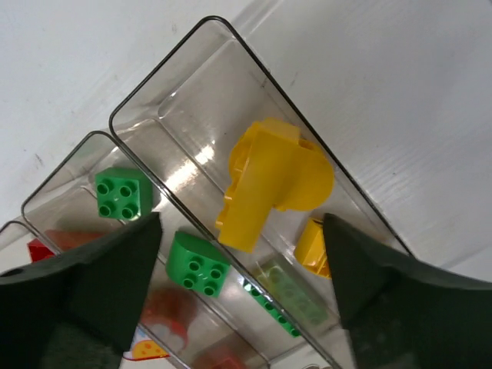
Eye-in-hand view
If someone looked at this image through the back of the sheet, on which side of the smaller yellow lego at column 310, row 253 would they see the green lego at column 124, row 188, left or right? Right
To slide the green lego at column 124, row 188 away from the smaller yellow lego at column 310, row 253, which way should I push it, left or right, from the camera's view? Left
